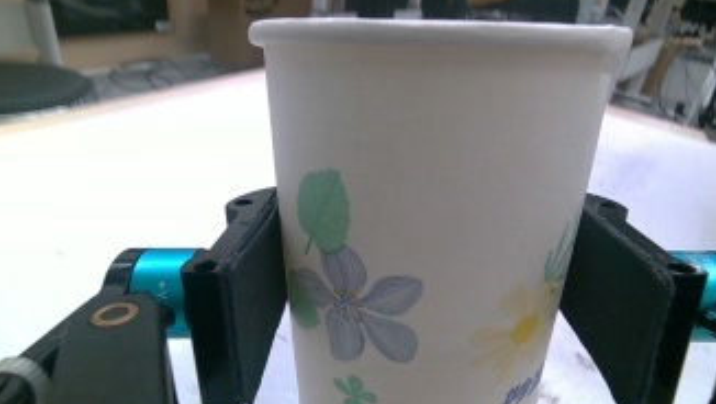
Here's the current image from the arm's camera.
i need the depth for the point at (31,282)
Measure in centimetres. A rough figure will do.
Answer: ~20 centimetres
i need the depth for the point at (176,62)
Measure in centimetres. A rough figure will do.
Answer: ~263 centimetres
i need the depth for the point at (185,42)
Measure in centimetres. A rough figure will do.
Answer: ~272 centimetres
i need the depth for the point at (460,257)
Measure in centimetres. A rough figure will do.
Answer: ~6 centimetres
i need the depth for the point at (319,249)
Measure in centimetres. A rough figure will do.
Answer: ~7 centimetres
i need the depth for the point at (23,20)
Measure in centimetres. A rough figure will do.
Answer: ~160 centimetres
